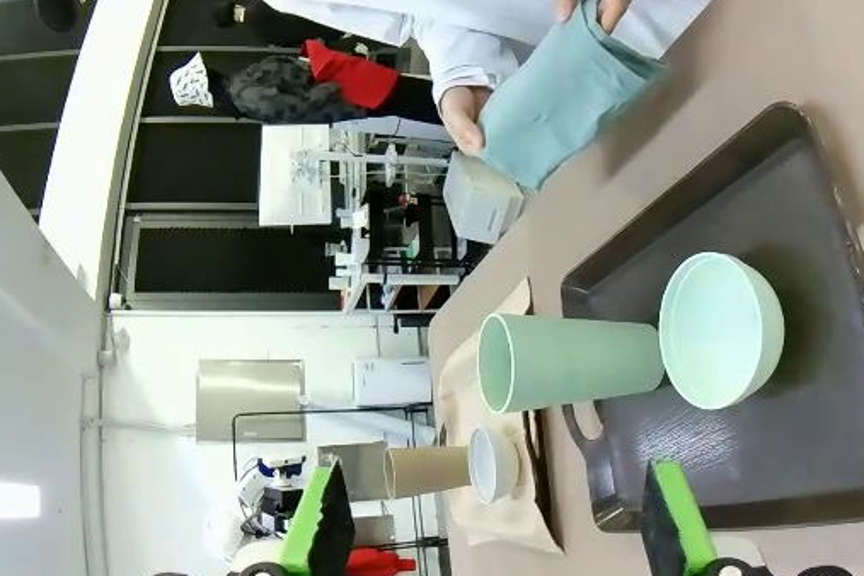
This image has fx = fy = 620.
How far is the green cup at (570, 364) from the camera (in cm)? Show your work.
Real span ≈ 7.1 cm
Edge pixels: (570, 319), (570, 403)
Apparent span = 403 − 319 = 84 px
Depth = focal length × real span ÷ apparent span = 620 × 7.1 ÷ 84 = 52.4 cm
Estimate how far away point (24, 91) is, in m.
3.774
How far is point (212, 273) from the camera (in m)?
4.509
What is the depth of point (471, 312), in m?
1.106
